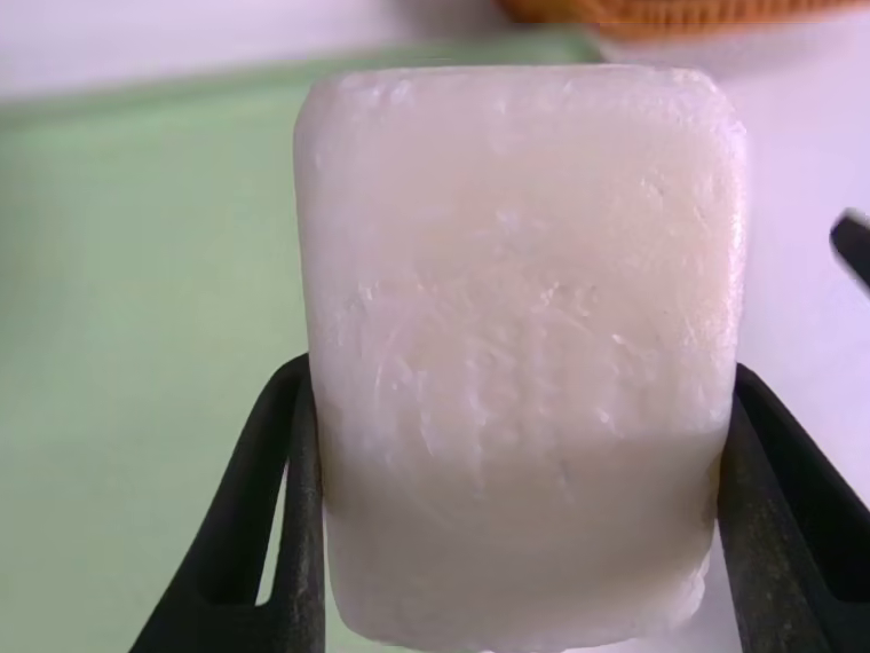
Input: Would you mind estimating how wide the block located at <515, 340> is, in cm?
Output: approximately 5.7 cm
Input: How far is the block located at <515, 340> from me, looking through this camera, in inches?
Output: approximately 3.8 in
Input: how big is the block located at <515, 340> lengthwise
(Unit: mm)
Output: approximately 82 mm
